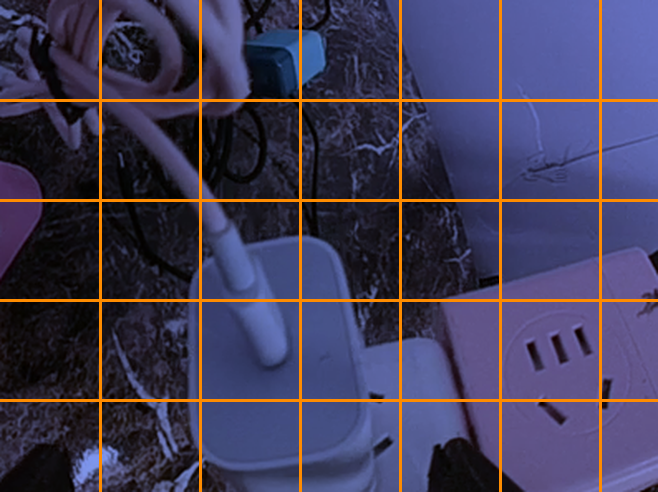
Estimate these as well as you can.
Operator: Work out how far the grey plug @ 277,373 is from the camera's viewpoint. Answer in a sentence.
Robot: Seen from the camera, the grey plug @ 277,373 lies at a depth of 8.1cm.
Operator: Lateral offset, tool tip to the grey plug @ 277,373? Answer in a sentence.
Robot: With respect to the gripper tips, the lateral displacement of the grey plug @ 277,373 is 0.2cm to the right.
